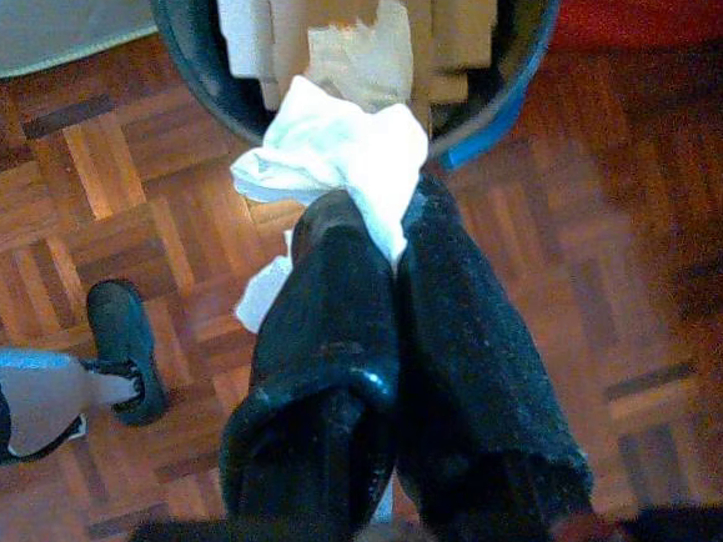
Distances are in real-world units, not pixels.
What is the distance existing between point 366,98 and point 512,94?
6.17 inches

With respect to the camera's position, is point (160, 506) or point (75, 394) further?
point (160, 506)

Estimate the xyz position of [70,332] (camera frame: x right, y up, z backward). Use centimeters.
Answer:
(-38.5, -8.2, -67.2)

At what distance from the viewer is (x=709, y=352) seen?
657 mm

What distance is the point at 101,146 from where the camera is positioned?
646 millimetres

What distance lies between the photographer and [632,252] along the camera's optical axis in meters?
0.644

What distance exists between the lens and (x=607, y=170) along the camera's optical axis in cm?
63.2

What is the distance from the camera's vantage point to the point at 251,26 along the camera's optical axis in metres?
0.445

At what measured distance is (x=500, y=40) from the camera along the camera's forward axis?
0.425 metres

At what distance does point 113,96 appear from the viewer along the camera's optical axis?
0.637 metres

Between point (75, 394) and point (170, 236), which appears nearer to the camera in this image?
point (75, 394)

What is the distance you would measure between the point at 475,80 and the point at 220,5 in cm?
22.7

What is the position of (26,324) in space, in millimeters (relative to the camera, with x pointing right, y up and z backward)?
(-444, -70, -674)

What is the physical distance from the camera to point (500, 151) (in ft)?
2.082

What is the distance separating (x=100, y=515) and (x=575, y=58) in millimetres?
861

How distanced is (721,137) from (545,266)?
26.6cm

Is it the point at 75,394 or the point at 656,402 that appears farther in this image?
the point at 656,402
